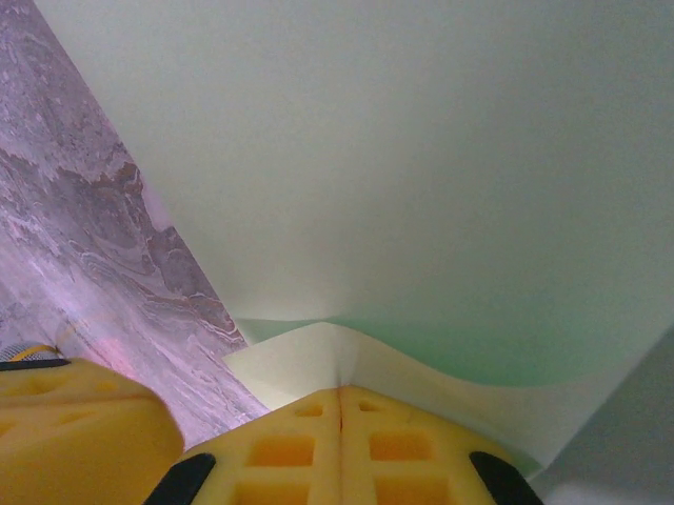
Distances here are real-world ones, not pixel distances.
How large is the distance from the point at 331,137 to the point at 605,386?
51 mm

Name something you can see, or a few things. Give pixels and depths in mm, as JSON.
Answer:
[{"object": "sheet", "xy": [421, 158], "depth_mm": 54}]

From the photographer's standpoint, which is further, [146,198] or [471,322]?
[146,198]

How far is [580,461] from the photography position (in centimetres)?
6.1

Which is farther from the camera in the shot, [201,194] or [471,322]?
[201,194]

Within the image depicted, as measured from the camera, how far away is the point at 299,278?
8.4cm

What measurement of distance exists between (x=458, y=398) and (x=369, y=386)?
21 mm

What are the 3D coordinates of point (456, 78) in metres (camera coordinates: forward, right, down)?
(0.047, 0.013, -0.020)

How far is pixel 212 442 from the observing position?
6.8 cm

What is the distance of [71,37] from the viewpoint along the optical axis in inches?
3.80

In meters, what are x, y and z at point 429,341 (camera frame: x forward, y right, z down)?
(0.069, 0.015, 0.015)

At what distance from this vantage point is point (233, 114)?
0.241 feet

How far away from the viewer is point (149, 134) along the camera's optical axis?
0.095m

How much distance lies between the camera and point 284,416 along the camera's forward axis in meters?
0.076

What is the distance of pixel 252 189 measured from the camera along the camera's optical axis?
0.080 metres

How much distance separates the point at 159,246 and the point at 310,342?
58 millimetres

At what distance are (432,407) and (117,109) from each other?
3.85 inches
